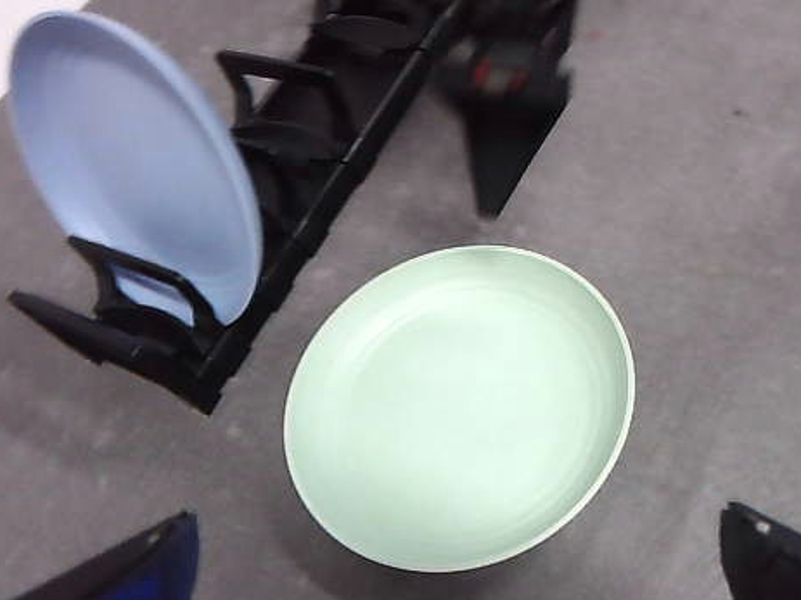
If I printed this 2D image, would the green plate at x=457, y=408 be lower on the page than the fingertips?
No.
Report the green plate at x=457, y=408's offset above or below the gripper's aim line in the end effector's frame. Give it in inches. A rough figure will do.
You'd move 4 in down.
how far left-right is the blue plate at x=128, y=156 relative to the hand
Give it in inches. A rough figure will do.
Something like 8 in to the left.
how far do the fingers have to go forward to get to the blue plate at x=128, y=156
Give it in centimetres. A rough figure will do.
39 cm or so.
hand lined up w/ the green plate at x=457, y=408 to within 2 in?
No
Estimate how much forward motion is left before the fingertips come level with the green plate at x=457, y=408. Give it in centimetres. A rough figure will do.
Around 30 cm forward.
